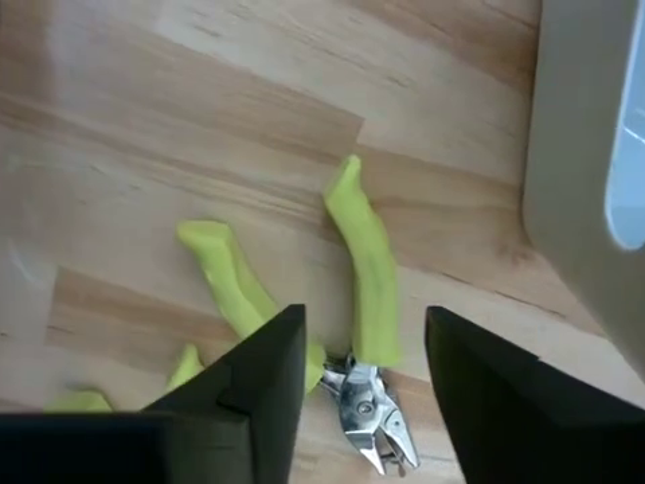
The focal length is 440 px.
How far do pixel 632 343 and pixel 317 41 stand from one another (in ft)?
0.38

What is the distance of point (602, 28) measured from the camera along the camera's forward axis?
0.10 m

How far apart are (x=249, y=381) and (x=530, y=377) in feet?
0.14

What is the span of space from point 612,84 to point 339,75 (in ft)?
0.24

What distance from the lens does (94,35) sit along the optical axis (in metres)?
0.13

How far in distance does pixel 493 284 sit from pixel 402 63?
87 mm

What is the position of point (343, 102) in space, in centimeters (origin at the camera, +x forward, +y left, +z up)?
(14.0, -0.7, 4.5)

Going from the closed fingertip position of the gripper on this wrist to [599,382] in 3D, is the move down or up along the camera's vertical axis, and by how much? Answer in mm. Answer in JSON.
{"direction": "down", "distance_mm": 40}

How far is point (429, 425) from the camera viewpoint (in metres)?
0.19

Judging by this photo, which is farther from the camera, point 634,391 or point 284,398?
point 634,391

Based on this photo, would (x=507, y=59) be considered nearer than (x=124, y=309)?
Yes

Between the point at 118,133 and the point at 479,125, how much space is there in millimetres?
119

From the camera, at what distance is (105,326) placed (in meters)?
0.17

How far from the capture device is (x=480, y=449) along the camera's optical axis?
7.6cm

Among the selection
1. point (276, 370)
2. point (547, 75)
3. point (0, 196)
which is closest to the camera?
point (276, 370)

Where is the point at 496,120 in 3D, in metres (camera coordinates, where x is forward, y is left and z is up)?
(0.142, -0.057, 0.040)

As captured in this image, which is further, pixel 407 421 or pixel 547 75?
pixel 407 421

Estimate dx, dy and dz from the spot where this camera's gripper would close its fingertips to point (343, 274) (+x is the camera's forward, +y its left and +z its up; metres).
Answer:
(0.054, 0.003, 0.008)

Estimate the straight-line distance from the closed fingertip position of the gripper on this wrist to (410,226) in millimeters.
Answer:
57

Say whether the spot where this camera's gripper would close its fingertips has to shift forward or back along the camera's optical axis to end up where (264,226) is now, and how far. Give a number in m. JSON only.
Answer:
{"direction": "forward", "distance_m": 0.047}

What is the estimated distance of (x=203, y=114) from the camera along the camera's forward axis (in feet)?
0.47

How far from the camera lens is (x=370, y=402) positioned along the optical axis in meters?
0.18

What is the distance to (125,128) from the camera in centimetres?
14.3

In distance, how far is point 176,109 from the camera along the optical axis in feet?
0.46

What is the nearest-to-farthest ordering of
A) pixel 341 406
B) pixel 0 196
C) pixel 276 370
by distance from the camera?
pixel 276 370, pixel 0 196, pixel 341 406

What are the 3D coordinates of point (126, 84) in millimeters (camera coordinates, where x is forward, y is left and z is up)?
(138, 62, 50)

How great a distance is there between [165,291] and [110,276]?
0.02m
